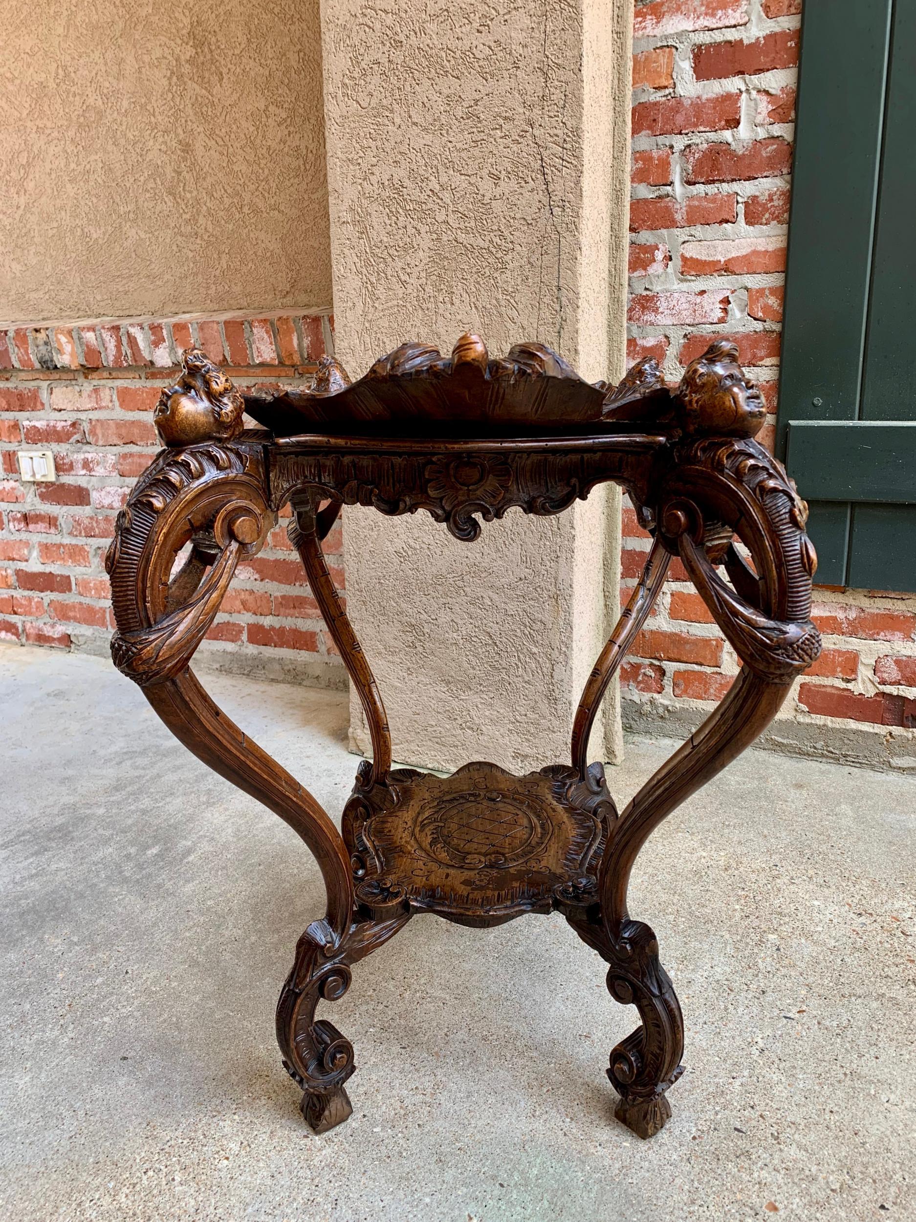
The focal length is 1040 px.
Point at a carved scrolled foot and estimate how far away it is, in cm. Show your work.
Location: (649, 1040)
Endpoints: (639, 923), (649, 1135)
Span in the image = sqrt((649 - 639)^2 + (1135 - 923)^2) = 212 px
Real span: about 22.7 cm
Depth = focal length * real span / span in the image = 1040 * 22.7 / 212 = 111.4 cm
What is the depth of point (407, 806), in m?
1.41
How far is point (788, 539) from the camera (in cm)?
92.3
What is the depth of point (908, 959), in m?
1.35
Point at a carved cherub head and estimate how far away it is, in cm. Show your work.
Location: (198, 404)
Endpoints: (180, 445), (216, 365)
Span in the image = sqrt((216 - 180)^2 + (445 - 365)^2) = 88 px
Real span: about 8.3 cm
Depth = focal length * real span / span in the image = 1040 * 8.3 / 88 = 98.1 cm
